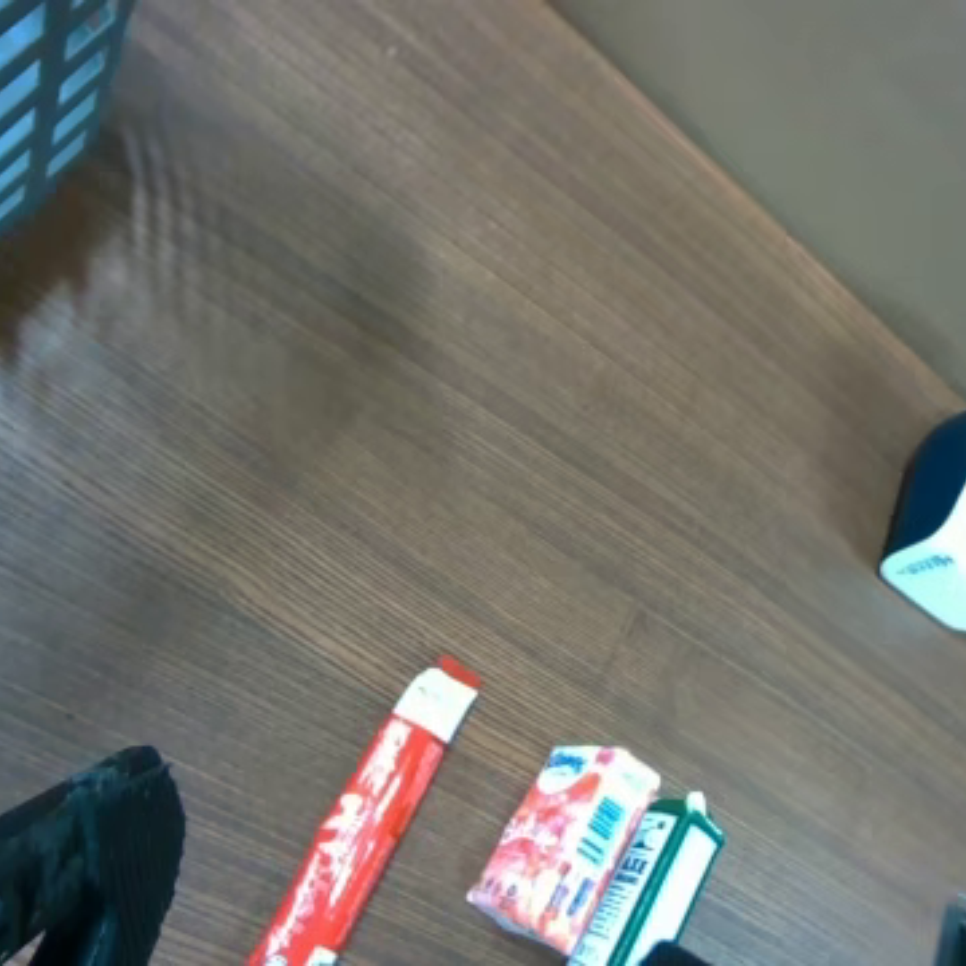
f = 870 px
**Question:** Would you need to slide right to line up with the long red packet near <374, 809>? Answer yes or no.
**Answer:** no

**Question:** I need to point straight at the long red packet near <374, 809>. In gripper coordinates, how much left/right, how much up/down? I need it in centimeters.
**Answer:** 9.2 to the left and 18.5 down

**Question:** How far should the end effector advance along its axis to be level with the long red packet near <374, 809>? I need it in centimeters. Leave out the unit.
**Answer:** 17.2

